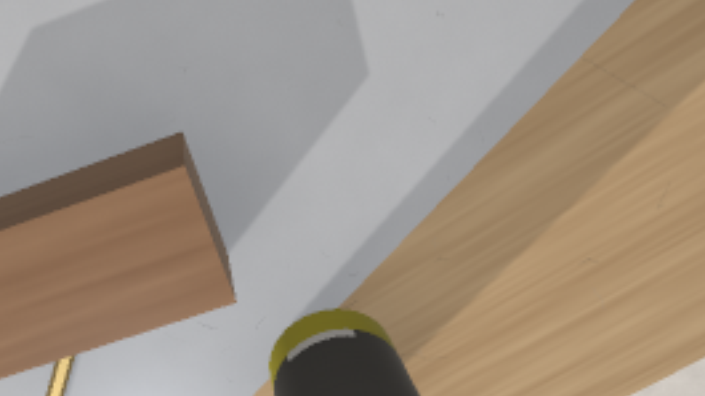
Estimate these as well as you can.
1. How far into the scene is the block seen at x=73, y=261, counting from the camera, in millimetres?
Close to 208 millimetres.
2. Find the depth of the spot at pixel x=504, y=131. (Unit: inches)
Around 10.5 inches.
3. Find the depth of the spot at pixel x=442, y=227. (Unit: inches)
10.8 inches from the camera.
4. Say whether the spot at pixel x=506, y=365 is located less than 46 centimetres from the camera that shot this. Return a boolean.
true
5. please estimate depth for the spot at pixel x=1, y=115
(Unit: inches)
It's 8.8 inches away.
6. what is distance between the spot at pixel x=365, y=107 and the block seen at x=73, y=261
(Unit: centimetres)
Around 10.9 centimetres.
